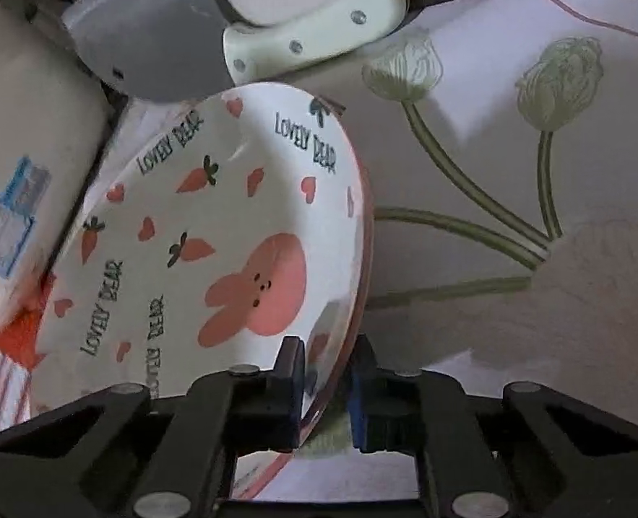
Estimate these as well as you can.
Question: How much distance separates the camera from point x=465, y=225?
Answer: 17.3cm

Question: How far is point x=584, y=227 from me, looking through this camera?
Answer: 14.7cm

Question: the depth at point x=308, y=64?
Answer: 25.7cm

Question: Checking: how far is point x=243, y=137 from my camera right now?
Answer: 22.6cm

